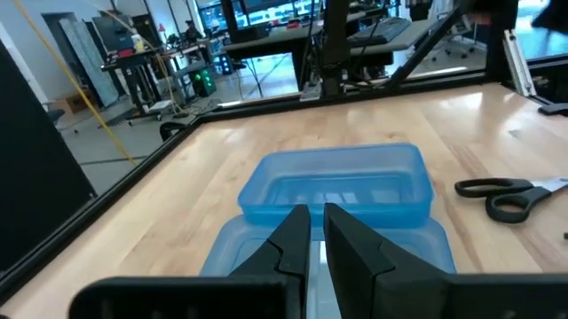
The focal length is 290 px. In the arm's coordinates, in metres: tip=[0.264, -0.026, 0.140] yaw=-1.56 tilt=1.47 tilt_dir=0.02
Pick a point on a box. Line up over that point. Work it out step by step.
Box: pixel (342, 185)
Spot straight below the gripper: below the picture
Error right in the picture ≈ 0.044 m
Error up in the picture ≈ 0.257 m
Picture right, in the arm's axes = (cos(yaw), sin(yaw)) = (cos(-1.56), sin(-1.56)) = (0.011, -1.000)
Picture up, in the arm's axes = (-sin(yaw), cos(yaw)) = (1.000, 0.011)
Move = error right × picture right + error up × picture up = 0.044 × (0.011, -1.000) + 0.257 × (1.000, 0.011) = (0.257, -0.041) m
Target = tip + move = (0.264, -0.026) + (0.257, -0.041) = (0.521, -0.067) m
Length of the move = √(0.257² + (-0.041)²) = 0.260 m
Lined up before the move (within 0.02 m)? 0.260 ≥ 0.02, so no
